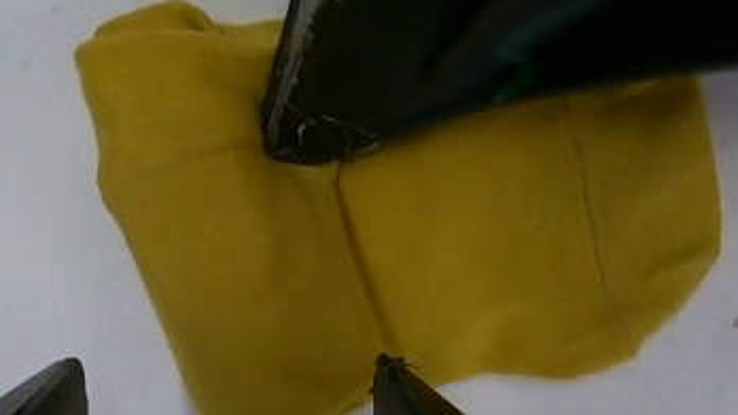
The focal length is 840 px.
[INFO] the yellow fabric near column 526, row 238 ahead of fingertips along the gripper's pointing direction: 37 millimetres
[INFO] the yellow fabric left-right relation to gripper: Right
